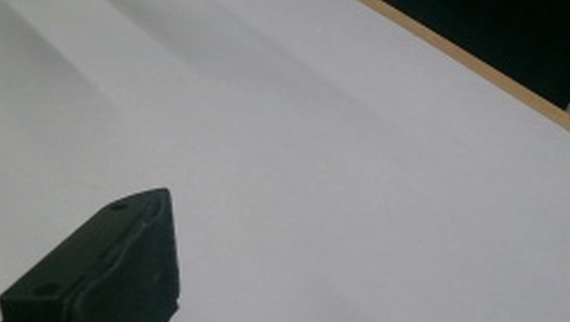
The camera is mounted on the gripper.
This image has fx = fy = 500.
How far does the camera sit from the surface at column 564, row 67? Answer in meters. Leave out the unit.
1.566
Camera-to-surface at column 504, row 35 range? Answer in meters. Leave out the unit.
1.653
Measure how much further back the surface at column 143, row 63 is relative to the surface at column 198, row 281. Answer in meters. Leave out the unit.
0.116
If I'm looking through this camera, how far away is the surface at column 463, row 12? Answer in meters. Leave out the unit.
1.614
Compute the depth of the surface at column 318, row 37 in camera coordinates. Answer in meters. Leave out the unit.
0.420
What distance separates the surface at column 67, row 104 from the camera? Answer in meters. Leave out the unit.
0.267
